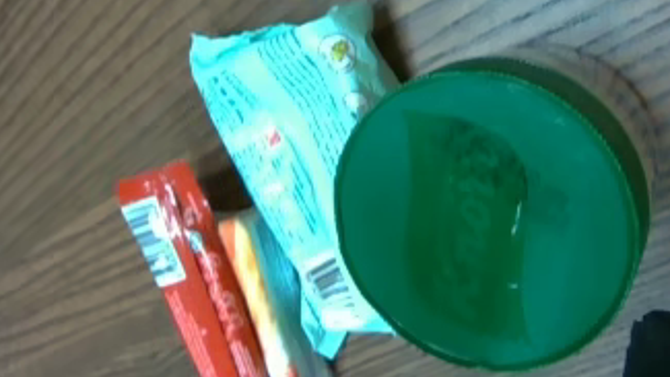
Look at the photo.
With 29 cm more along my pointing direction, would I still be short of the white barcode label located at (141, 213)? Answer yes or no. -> no
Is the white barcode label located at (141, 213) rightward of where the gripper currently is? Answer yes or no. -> no
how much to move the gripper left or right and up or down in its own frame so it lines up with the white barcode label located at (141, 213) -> left by 6.4 cm and down by 7.1 cm
